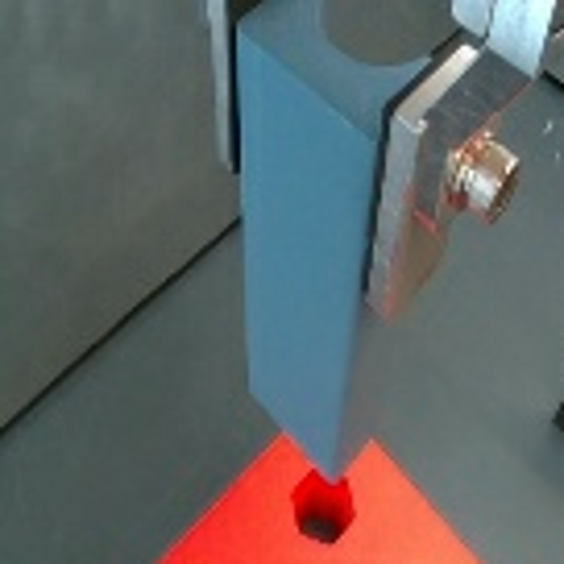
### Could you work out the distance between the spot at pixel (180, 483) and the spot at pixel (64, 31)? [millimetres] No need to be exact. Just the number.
235

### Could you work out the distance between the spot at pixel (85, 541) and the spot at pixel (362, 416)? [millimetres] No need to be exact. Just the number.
268

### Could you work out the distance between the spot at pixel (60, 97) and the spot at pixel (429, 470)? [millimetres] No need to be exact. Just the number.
305

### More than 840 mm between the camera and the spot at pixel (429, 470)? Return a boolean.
False

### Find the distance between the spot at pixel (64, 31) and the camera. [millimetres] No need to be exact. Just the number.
435

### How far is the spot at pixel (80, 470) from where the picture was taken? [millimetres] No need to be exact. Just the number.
413

